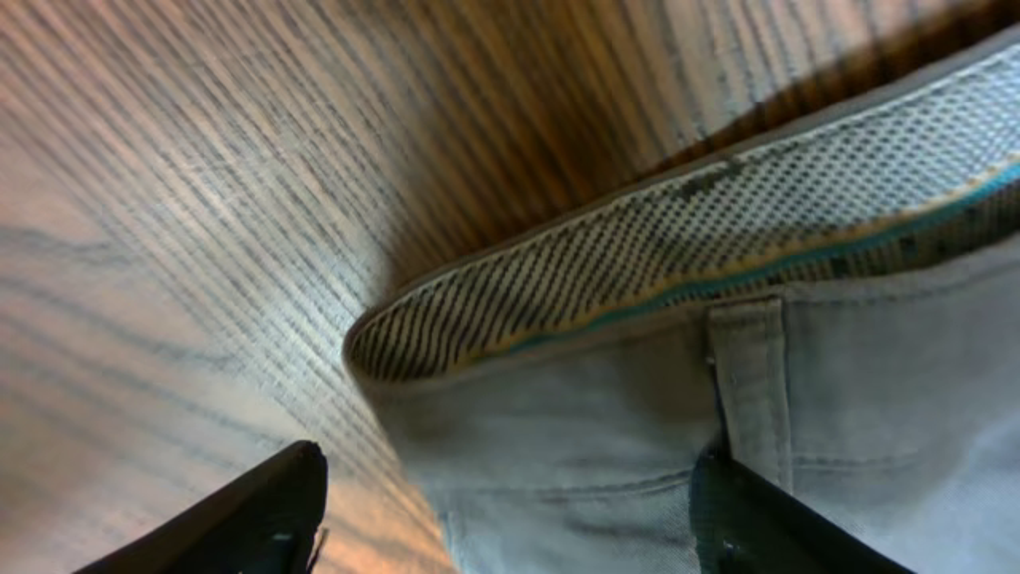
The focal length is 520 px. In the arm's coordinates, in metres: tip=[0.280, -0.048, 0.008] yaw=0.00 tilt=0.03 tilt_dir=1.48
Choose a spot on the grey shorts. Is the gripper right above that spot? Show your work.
Grey shorts: pixel (773, 300)
Where the gripper would land: (507, 434)
Error right in the image: about 0.047 m
Error up in the image: about 0.031 m
Image right, in the arm's axes = (cos(yaw), sin(yaw)) = (cos(0.00), sin(0.00)) = (1.000, 0.000)
Image up, in the arm's axes = (-sin(yaw), cos(yaw)) = (0.000, 1.000)
Move = error right * image right + error up * image up = 0.047 * (1.000, 0.000) + 0.031 * (0.000, 1.000) = (0.047, 0.031) m
Target = tip + move = (0.280, -0.048) + (0.047, 0.031) = (0.327, -0.017) m
Distance to move = sqrt(0.047^2 + 0.031^2) = 0.056 m
Lined up (within 0.02 m)? 0.056 >= 0.02, so no
